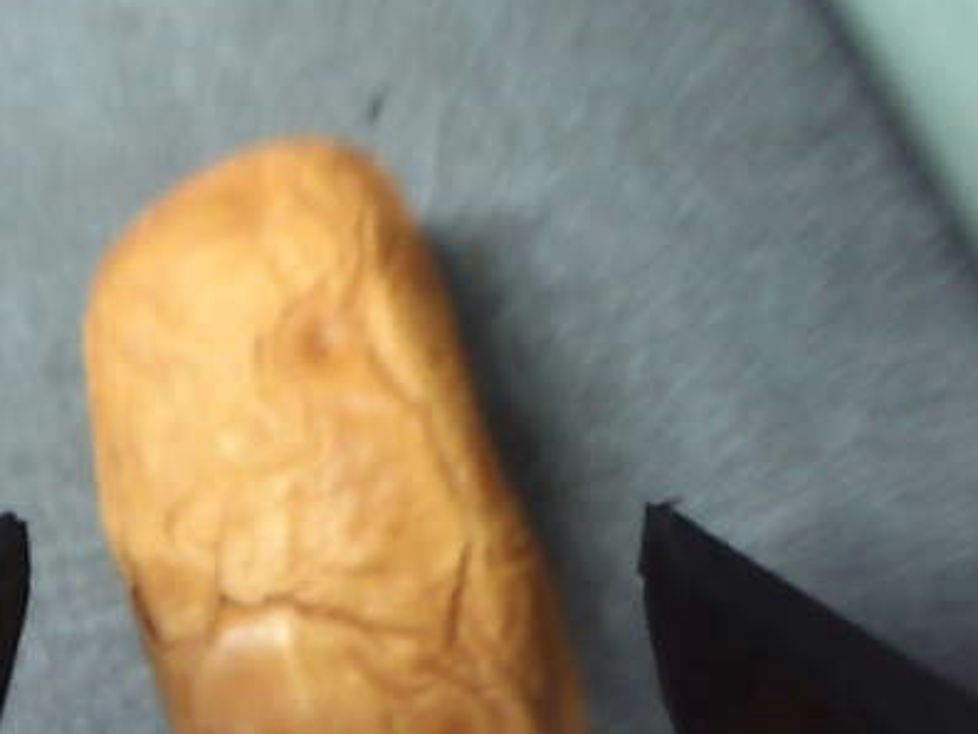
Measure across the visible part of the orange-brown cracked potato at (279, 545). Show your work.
Actual span ≈ 4.3 cm
Endpoints: (132, 597), (498, 468)
Apparent span = √((498 - 132)² + (597 - 468)²) = 388 px
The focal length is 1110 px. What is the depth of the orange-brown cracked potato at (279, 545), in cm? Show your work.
Distance from the camera = focal length × actual span / apparent span = 1110 × 4.3 / 388 = 12.3 cm
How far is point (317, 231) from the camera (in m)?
0.13
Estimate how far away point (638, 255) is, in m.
0.18
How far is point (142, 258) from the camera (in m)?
0.14
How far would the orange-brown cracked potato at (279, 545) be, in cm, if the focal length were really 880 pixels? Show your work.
Distance from the camera = focal length × actual span / apparent span = 880 × 4.3 / 388 = 9.8 cm
